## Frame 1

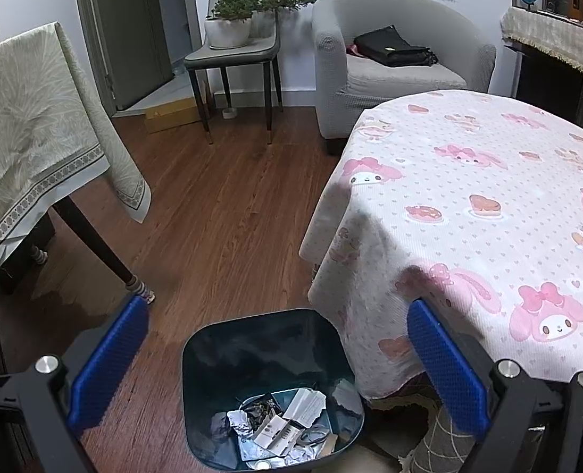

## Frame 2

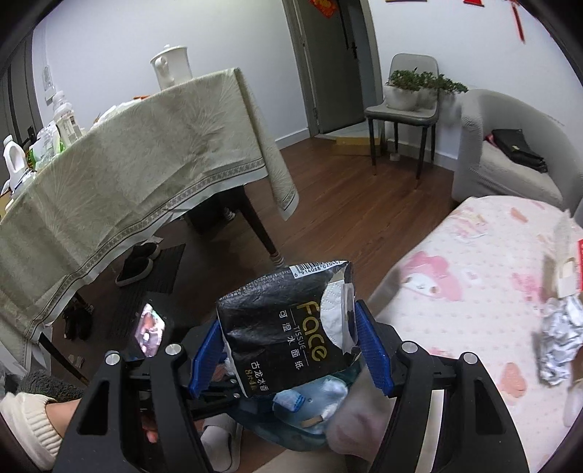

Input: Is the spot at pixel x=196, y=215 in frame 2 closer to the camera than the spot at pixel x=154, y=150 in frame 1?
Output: yep
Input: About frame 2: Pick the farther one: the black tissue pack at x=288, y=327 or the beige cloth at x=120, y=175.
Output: beige cloth
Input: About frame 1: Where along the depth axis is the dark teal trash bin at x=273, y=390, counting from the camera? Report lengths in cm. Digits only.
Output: 62.6
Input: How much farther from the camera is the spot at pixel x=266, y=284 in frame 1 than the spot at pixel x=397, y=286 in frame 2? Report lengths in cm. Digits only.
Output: 69.8
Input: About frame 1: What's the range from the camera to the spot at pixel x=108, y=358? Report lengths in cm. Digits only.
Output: 7.8
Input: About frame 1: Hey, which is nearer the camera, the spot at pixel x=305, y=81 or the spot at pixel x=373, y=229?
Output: spot at pixel x=373, y=229
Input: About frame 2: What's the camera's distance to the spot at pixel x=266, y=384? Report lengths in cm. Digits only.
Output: 9.6
